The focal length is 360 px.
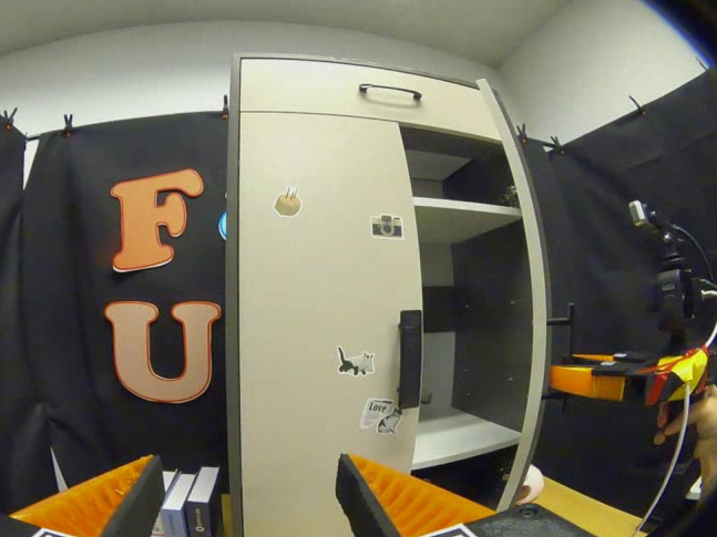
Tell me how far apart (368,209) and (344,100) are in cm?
22.4

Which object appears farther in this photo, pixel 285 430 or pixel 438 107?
pixel 438 107

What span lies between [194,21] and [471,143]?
184.3 cm

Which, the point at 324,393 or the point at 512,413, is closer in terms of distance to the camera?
the point at 324,393

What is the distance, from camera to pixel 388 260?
1.602 feet

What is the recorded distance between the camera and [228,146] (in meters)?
0.456

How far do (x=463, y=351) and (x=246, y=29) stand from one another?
6.581 ft

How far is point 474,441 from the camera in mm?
557

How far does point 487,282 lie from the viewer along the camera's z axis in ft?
2.399

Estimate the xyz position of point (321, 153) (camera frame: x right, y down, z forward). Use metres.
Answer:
(-0.045, -0.191, 0.494)

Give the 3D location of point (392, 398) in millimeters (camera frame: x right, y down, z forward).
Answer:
(56, 198, 459)

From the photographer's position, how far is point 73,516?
54 mm

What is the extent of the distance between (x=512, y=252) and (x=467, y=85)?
0.385 metres

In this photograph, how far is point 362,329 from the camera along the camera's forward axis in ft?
1.514

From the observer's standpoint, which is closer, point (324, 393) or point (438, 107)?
point (324, 393)

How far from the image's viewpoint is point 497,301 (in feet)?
2.282

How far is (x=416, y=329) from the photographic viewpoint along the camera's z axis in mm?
448

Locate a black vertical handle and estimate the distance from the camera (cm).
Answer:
(409,361), 43.8 cm

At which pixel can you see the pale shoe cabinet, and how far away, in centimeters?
(311,95), 51.5 centimeters
